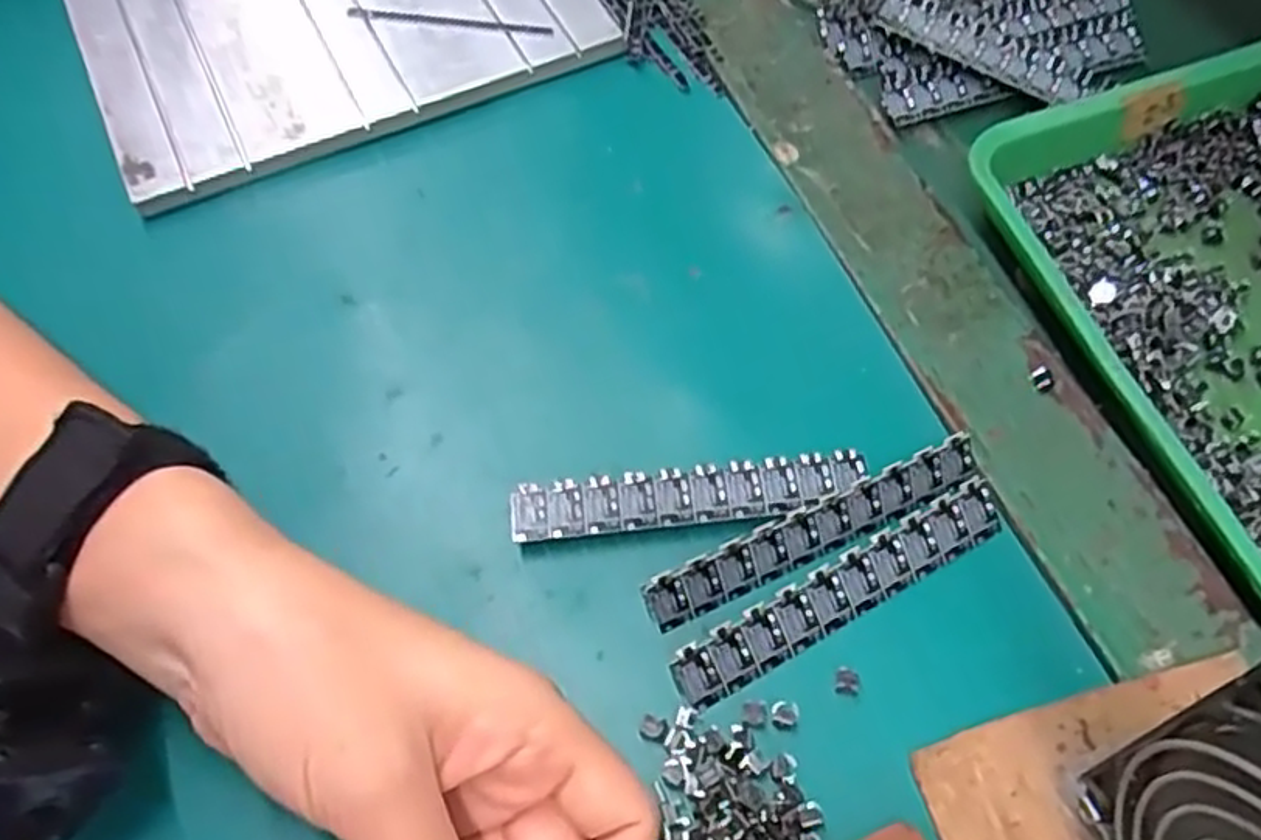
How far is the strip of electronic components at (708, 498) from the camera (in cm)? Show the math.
Edges: (510, 514), (867, 475)
Physical size ~ 11.0 cm
Size in pixels = sqrt((867 - 510)**2 + (514 - 475)**2) = 359 px
Focal length ~ 950 px
Depth = focal length * physical size / size in pixels = 950 * 11.0 / 359 = 29.1 cm
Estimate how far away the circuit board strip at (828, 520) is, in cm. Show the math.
Edges: (647, 611), (972, 455)
Physical size ~ 10.8 cm
Size in pixels = sqrt((972 - 647)**2 + (611 - 455)**2) = 361 px
Depth = focal length * physical size / size in pixels = 950 * 10.8 / 361 = 28.4 cm
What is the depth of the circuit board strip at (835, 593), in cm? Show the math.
Edges: (676, 688), (994, 503)
Physical size ~ 10.7 cm
Size in pixels = sqrt((994 - 676)**2 + (688 - 503)**2) = 368 px
Depth = focal length * physical size / size in pixels = 950 * 10.7 / 368 = 27.6 cm
